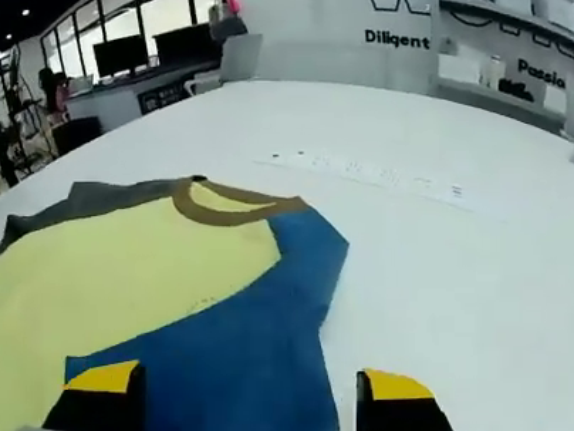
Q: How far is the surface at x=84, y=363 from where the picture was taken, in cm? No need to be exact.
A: 14 centimeters
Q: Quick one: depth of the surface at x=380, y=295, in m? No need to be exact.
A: 0.19 meters
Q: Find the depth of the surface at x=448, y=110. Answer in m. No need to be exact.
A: 0.64 meters
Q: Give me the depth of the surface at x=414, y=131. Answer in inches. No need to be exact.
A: 19 inches
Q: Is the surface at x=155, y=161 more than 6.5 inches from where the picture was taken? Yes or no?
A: yes
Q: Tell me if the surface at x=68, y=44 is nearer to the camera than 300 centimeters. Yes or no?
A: no
